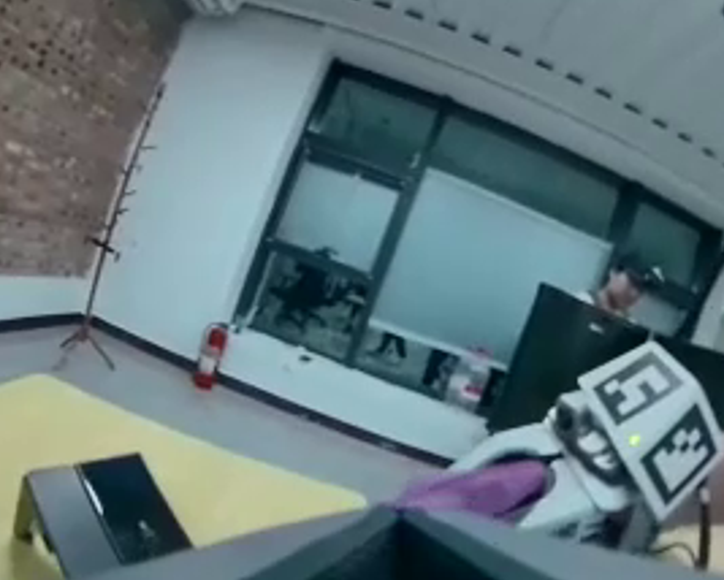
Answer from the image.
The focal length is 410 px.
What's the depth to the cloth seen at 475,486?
0.22 m
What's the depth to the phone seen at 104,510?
0.28 m
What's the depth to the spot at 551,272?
2.85 m
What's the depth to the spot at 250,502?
0.50 m
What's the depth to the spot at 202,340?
2.73 m
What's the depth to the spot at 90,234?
2.57 m
